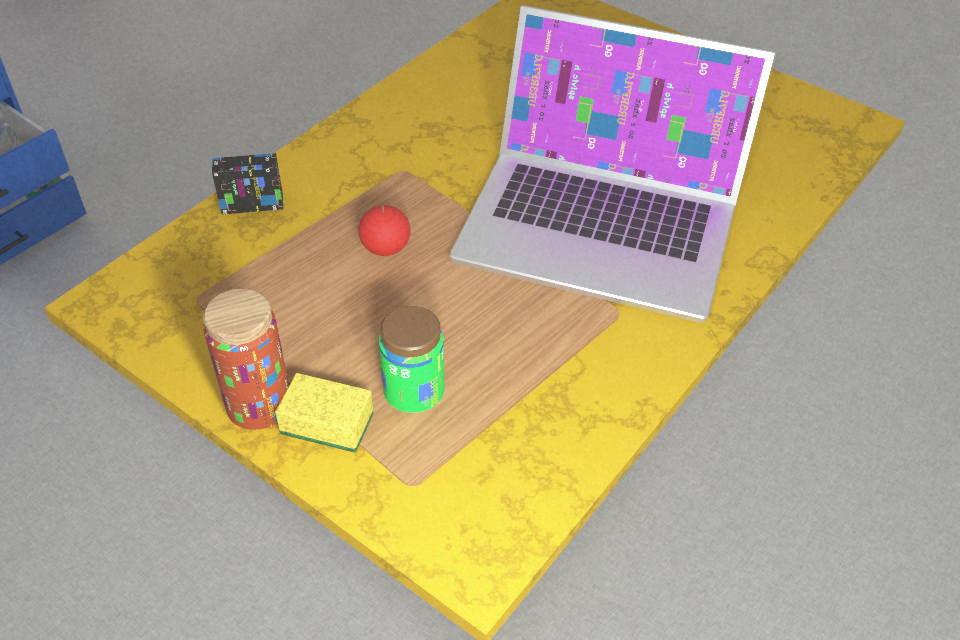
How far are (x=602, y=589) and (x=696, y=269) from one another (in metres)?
0.802

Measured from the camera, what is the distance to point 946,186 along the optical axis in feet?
8.505

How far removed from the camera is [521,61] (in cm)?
131.8

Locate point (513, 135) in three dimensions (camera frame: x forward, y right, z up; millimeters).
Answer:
(1361, 45, 250)

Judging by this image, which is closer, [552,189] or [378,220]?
[378,220]

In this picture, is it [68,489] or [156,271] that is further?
[68,489]

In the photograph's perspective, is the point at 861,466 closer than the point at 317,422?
No

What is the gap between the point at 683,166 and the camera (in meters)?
1.311

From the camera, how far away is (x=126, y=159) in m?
2.623

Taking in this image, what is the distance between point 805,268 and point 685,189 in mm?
1172

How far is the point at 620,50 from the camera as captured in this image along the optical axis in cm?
127.6

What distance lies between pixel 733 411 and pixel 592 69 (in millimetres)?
1020

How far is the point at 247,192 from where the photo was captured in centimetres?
128.7

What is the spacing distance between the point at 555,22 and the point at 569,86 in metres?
0.083

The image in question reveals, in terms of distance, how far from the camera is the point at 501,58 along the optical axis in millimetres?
1561

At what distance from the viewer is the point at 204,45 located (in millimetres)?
2989

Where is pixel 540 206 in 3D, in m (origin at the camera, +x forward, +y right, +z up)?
(1.304, 0.078, 0.147)
